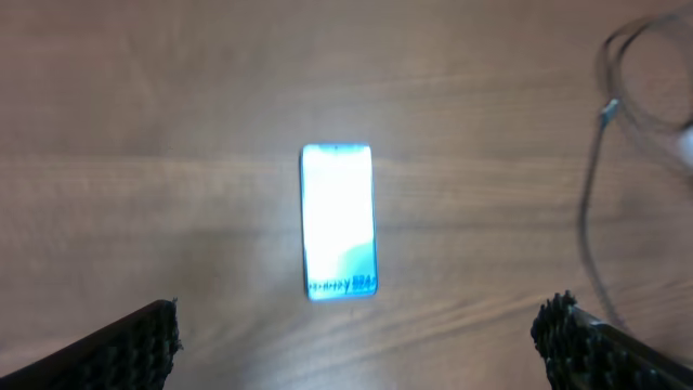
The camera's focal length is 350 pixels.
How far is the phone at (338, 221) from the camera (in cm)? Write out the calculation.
Actual size ≈ 16.3 cm
Endpoints: (334, 144), (342, 297)
Size in pixels = sqrt((342 - 334)^2 + (297 - 144)^2) = 153 px
Depth = focal length * actual size / size in pixels = 350 * 16.3 / 153 = 37.3 cm
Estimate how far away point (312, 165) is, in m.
0.378
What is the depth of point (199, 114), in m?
0.359
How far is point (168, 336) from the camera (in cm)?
9.2
